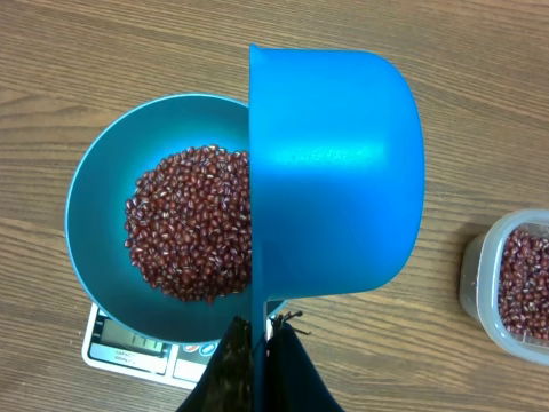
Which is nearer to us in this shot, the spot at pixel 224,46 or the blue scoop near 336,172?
The blue scoop near 336,172.
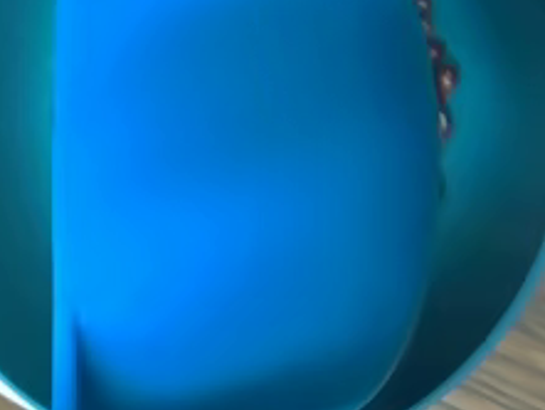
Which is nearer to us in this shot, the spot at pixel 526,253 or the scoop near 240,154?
The scoop near 240,154.
